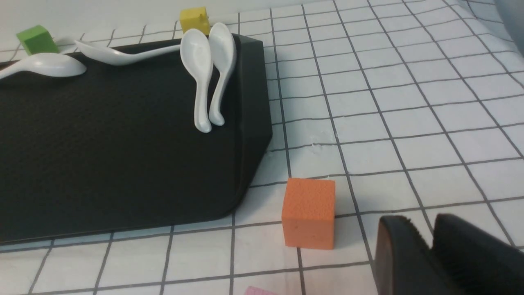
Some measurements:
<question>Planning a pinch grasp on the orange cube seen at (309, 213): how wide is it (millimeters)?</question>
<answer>approximately 32 mm</answer>
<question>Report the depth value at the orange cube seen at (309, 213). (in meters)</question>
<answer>approximately 0.23 m</answer>
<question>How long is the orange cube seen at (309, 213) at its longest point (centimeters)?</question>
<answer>approximately 5 cm</answer>
